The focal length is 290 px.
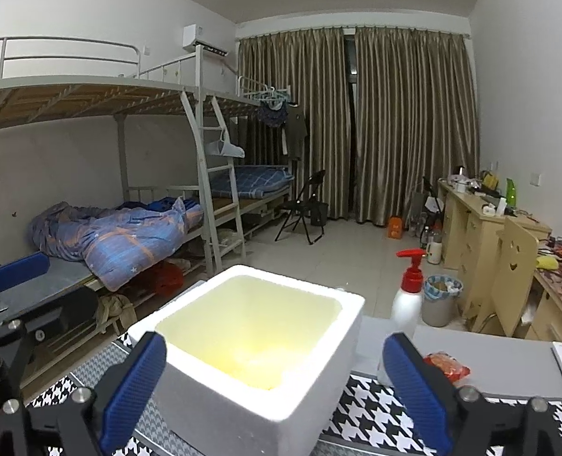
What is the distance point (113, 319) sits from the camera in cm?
148.0

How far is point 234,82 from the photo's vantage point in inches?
154.74

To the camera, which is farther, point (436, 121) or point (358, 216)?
point (358, 216)

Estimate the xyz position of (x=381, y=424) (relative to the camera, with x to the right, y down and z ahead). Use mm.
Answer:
(131, 245, 283)

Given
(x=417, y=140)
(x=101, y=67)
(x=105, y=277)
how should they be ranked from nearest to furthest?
1. (x=105, y=277)
2. (x=101, y=67)
3. (x=417, y=140)

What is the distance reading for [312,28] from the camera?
3.31 m

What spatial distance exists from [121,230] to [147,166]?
153.2 cm

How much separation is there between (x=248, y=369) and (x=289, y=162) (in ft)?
11.94

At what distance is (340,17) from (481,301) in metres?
3.82

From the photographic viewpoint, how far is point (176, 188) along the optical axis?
7.221 feet

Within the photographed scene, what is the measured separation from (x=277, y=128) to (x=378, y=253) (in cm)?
223.2

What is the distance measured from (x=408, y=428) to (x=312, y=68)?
13.363 feet

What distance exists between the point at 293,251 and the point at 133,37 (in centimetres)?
285.0

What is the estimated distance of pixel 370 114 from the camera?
3.42m

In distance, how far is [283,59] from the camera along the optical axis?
3.60 m

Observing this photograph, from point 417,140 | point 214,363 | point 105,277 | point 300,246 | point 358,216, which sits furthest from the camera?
point 358,216

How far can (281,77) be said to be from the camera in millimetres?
3688

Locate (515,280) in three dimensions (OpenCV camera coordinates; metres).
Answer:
(0.937, 0.180, 0.843)

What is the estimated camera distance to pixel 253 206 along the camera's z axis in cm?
295.1

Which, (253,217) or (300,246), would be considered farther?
(253,217)

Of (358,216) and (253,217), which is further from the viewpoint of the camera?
(358,216)

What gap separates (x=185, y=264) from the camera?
2.23 meters

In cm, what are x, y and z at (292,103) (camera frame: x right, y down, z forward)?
(16.2, -171.9, 367.2)
